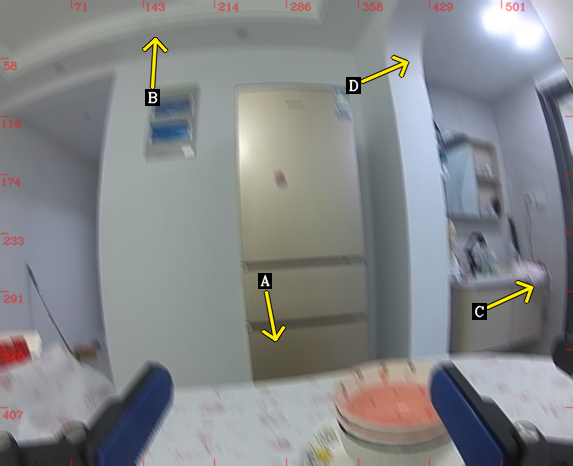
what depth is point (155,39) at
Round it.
Somewhere near 5 feet.
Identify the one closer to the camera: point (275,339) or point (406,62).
Point (275,339).
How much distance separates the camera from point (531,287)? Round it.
The depth is 5 feet.
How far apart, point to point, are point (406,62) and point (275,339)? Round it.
~5 feet
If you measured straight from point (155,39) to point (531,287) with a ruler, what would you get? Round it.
Straight line: 10 feet.
